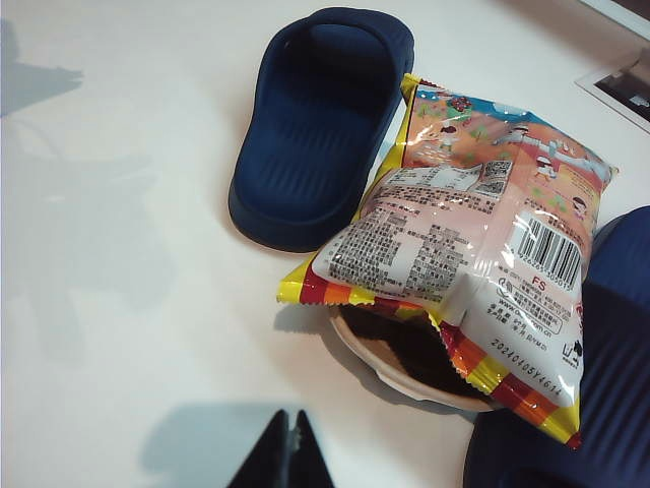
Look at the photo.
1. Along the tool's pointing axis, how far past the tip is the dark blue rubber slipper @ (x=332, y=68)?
34.0 centimeters
